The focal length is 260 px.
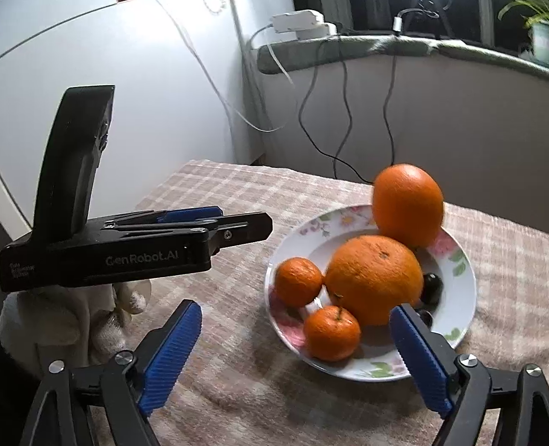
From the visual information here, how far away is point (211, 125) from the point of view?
23.71 inches

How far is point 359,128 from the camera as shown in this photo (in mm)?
557

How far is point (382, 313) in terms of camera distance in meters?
0.16

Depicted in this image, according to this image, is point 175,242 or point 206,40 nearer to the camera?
point 175,242

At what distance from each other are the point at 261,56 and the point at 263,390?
0.68m

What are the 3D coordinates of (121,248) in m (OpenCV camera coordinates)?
(-0.069, 0.011, 0.103)

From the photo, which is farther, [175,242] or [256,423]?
[256,423]

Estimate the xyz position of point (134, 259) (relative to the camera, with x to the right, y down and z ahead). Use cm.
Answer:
(-6.3, 1.6, 10.6)

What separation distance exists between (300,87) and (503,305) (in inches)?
23.30

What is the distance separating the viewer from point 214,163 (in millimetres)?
499

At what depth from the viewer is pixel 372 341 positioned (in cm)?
17.5

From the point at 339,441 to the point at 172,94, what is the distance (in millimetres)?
613

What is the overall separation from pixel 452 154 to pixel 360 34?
33.4cm

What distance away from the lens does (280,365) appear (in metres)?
0.19

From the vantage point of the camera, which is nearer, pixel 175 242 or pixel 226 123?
pixel 175 242

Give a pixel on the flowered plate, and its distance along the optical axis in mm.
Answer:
(469, 305), 153 mm

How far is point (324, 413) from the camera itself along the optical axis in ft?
0.49

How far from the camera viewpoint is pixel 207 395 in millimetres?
175
